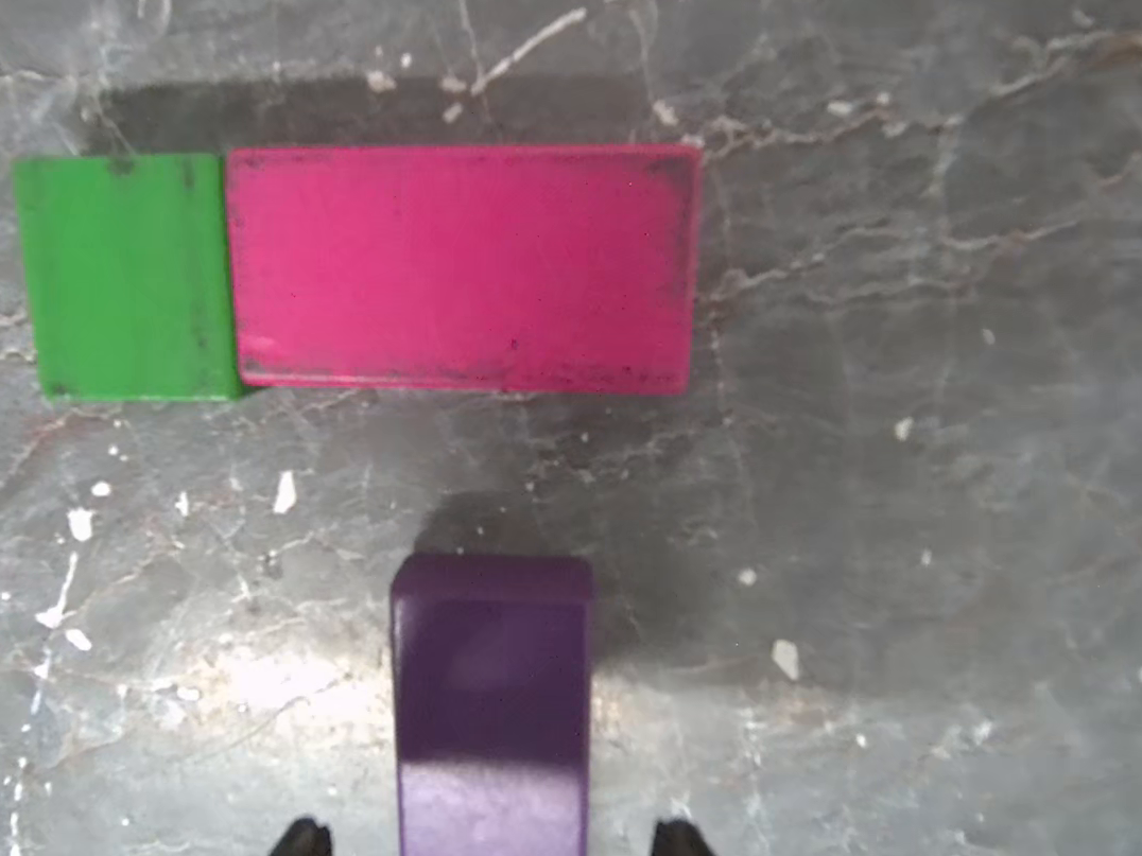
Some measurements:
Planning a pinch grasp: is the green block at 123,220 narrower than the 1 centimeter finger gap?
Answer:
nope
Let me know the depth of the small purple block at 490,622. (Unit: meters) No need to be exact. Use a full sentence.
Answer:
The small purple block at 490,622 lies at roughly 0.10 meters from the camera.
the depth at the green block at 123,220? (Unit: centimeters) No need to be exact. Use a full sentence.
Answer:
The z-distance from the camera to the green block at 123,220 is 9 centimeters.
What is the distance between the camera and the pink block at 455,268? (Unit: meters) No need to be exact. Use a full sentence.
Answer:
The camera is separated from the pink block at 455,268 by 0.09 meters.
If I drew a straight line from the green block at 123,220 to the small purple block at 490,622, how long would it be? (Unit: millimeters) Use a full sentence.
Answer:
Between the green block at 123,220 and the small purple block at 490,622, the distance is 70 millimeters.
